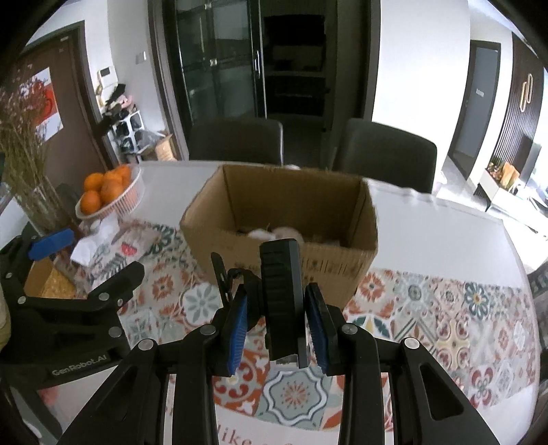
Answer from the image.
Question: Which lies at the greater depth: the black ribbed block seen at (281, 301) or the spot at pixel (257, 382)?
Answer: spot at pixel (257, 382)

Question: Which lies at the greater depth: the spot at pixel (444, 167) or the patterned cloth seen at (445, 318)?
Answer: spot at pixel (444, 167)

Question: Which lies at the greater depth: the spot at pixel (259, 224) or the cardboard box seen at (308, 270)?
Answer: spot at pixel (259, 224)

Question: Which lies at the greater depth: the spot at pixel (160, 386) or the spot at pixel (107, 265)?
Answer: spot at pixel (107, 265)

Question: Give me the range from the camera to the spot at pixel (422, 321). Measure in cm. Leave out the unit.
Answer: 28.0

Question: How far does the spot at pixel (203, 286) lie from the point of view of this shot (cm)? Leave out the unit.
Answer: 35.2

